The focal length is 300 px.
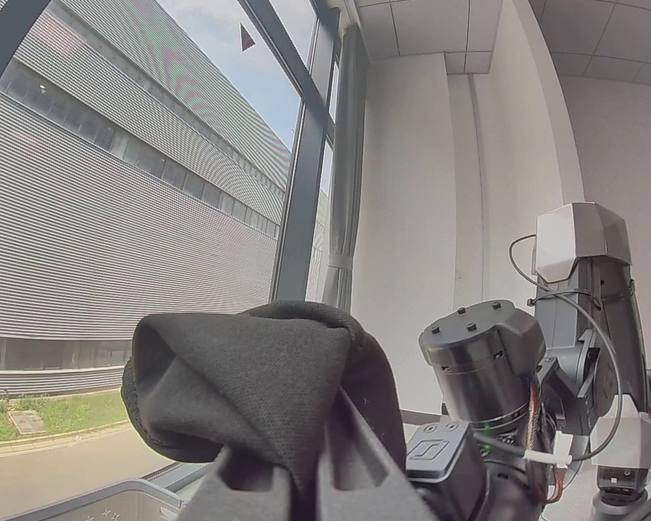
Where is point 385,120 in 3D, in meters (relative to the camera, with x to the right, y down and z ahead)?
(0.488, -1.076, 2.163)

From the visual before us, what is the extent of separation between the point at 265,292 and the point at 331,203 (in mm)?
702

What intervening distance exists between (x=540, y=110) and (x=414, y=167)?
3.021ft

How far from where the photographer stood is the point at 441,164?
2.019 meters

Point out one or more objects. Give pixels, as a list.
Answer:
- bunched cloth (252, 376)

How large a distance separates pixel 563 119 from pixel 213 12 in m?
1.792

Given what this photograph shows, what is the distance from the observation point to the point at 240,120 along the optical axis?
1152 mm

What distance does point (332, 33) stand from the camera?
1797 mm

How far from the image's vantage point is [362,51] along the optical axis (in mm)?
2109

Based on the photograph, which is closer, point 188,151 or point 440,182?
point 188,151

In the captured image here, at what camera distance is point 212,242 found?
3.599ft

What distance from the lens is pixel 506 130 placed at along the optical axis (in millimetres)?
1998

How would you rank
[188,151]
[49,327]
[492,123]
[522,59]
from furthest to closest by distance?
[492,123], [522,59], [188,151], [49,327]

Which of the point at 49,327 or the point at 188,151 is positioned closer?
the point at 49,327

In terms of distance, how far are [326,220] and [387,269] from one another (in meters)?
0.518

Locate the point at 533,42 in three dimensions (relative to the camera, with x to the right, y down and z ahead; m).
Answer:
(1.327, -1.273, 1.349)

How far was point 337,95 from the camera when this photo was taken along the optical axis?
186.5cm

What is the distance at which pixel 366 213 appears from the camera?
2067mm
